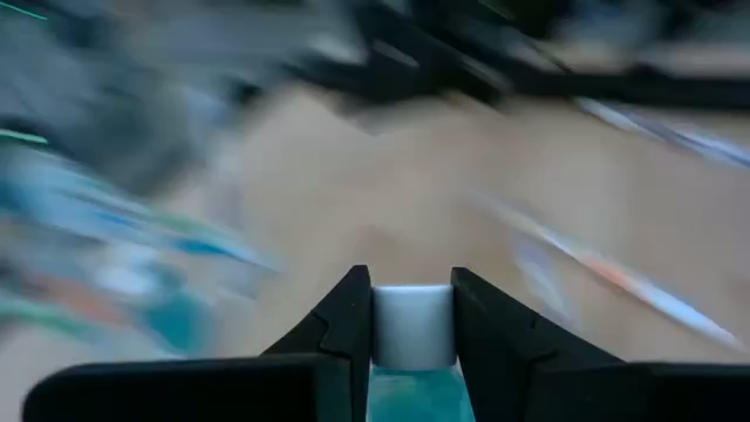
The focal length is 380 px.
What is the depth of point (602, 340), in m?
0.281
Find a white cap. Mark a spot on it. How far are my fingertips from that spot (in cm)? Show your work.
Where the fingertips would meet: at (413, 281), depth ≈ 11.0 cm
White cap: at (413, 308), depth ≈ 9.3 cm
Forward = object depth - fingertip depth = 9.3 - 11.0 = -1.7 cm
Right of the fingertips ≈ -0.2 cm
Down from the fingertips ≈ 0.4 cm
Distance = √(forward² + right² + down²) = √((-1.7)² + (-0.2)² + 0.4²) = 1.8 cm
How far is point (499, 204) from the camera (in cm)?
39.5
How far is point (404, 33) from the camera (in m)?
0.272
